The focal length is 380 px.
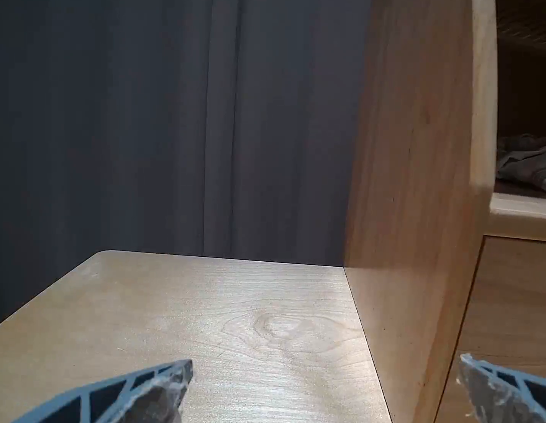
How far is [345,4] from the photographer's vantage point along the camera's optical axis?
93.8cm

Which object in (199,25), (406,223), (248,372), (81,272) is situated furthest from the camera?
(199,25)

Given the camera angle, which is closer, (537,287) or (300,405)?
(537,287)

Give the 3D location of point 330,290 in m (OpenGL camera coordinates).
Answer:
(0.070, -0.098, -0.463)

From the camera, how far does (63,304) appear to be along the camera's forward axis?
0.40 metres

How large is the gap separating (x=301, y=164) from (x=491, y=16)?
834 mm

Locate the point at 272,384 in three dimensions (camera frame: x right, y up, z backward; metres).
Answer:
(-0.003, -0.137, -0.285)

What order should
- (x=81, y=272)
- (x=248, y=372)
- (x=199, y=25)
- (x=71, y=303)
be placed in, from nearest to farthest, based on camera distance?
1. (x=248, y=372)
2. (x=71, y=303)
3. (x=81, y=272)
4. (x=199, y=25)

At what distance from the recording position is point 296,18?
3.126ft

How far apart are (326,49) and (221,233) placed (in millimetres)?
556

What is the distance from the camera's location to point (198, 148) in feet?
3.35

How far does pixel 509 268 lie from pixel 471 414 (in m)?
0.10

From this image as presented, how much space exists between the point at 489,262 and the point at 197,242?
95.6 centimetres

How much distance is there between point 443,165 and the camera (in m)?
0.20

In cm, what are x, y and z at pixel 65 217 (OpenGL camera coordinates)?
(-59.2, -1.0, -108.9)

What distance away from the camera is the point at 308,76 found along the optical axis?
38.23 inches

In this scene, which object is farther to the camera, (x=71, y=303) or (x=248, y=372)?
(x=71, y=303)

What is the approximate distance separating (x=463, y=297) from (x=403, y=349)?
77mm

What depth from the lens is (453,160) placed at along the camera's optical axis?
191 millimetres

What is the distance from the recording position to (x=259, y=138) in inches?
39.56

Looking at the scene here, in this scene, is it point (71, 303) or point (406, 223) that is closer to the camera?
point (406, 223)

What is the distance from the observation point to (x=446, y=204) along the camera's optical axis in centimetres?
19.5

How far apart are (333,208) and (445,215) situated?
0.83 metres
